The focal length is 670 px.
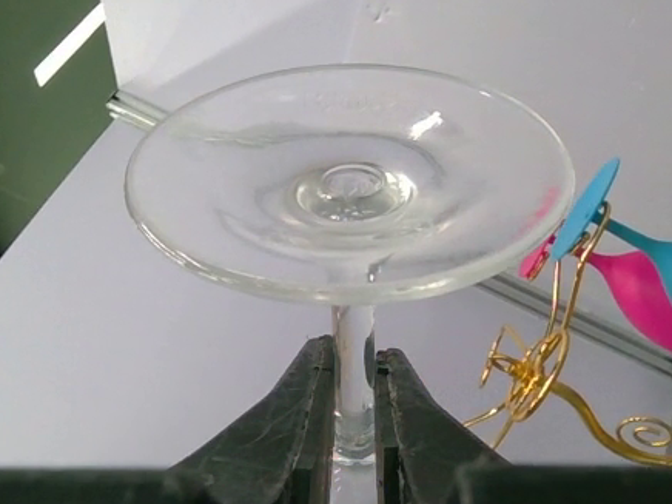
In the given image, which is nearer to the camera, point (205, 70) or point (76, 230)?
point (205, 70)

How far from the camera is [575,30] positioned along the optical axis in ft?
2.07

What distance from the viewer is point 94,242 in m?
0.96

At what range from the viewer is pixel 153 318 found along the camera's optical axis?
920 millimetres

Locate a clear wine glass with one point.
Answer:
(350, 185)

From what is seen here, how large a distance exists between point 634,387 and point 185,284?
2.229 ft

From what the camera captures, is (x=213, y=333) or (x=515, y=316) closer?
(x=213, y=333)

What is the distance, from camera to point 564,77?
0.68 m

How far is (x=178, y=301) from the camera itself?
93.5cm

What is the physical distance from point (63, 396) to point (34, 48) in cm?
87.5

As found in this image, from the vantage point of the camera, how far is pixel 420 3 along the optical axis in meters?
0.69

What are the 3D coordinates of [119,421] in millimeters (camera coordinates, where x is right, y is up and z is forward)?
(-276, -218, 853)

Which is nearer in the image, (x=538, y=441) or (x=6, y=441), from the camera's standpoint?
(x=6, y=441)

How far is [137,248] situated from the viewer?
0.96m

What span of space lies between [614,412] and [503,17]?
0.60 m

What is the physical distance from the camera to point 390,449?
89mm

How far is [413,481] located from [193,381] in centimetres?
85.3

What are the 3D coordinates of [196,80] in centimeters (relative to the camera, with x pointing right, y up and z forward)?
(-18.7, 23.0, 92.2)
